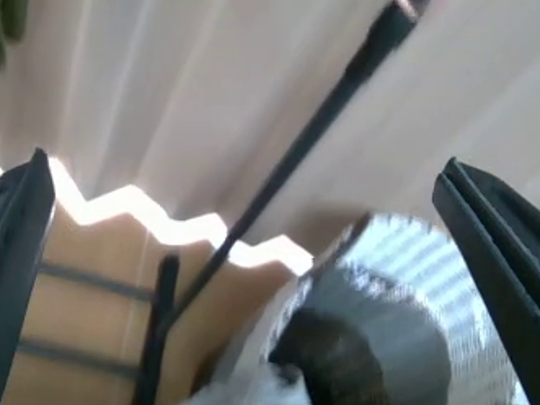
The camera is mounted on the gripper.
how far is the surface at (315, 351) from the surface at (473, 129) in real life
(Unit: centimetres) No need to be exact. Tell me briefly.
49 centimeters

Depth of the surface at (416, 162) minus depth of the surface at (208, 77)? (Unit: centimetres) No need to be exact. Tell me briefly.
Just about 21 centimeters.

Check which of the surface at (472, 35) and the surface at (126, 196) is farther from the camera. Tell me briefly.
That's the surface at (126, 196).

